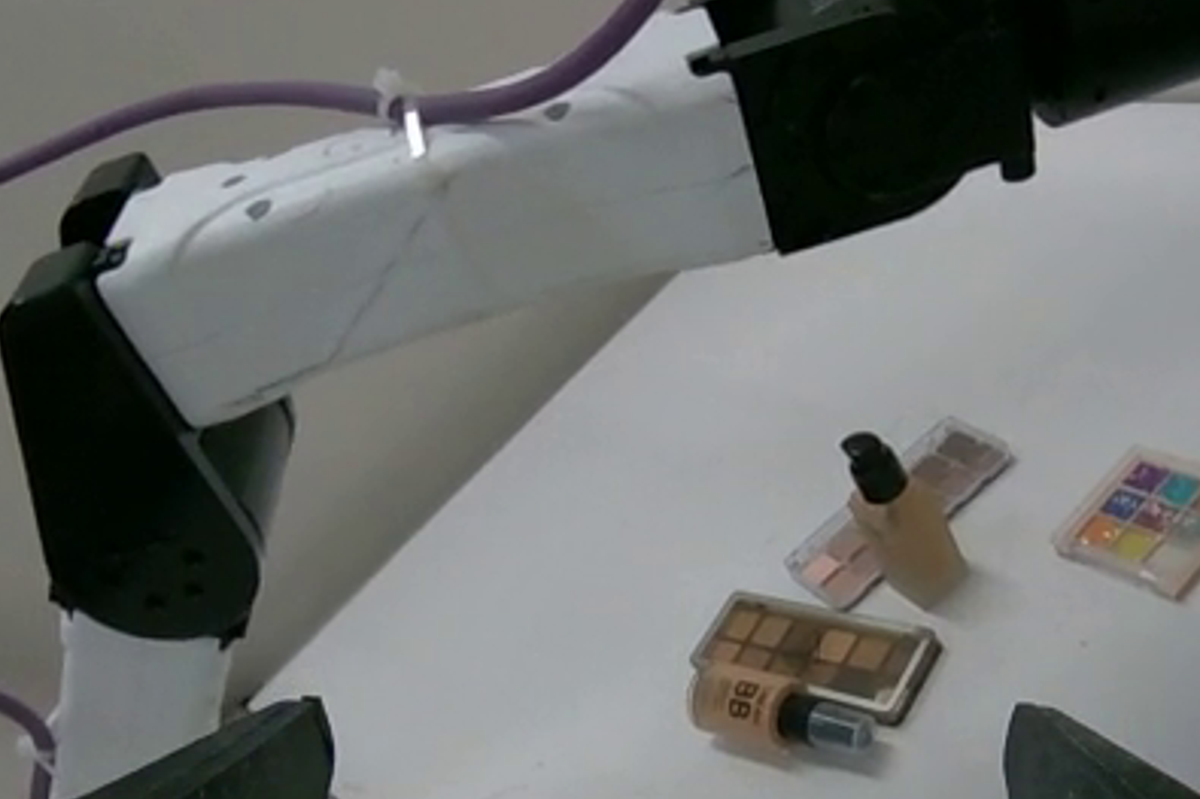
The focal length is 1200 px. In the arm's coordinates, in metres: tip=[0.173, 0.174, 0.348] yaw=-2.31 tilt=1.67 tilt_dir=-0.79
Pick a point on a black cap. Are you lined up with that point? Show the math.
Black cap: at (879, 475)
Where the gripper would land if it went straight down: below the image
Gap right in the image ~ -0.031 m
Gap up in the image ~ 0.345 m
Image right, in the arm's axes = (cos(yaw), sin(yaw)) = (cos(-2.31), sin(-2.31)) = (-0.674, -0.739)
Image up, in the arm's axes = (-sin(yaw), cos(yaw)) = (0.739, -0.674)
Move = gap right * image right + gap up * image up = -0.031 * (-0.674, -0.739) + 0.345 * (0.739, -0.674) = (0.276, -0.210) m
New position = tip + move = (0.173, 0.174) + (0.276, -0.210) = (0.449, -0.036) m
Length of the move = sqrt(0.276**2 + (-0.210)**2) = 0.347 m
Lined up (within 0.02 m)? 0.347 >= 0.02, so no
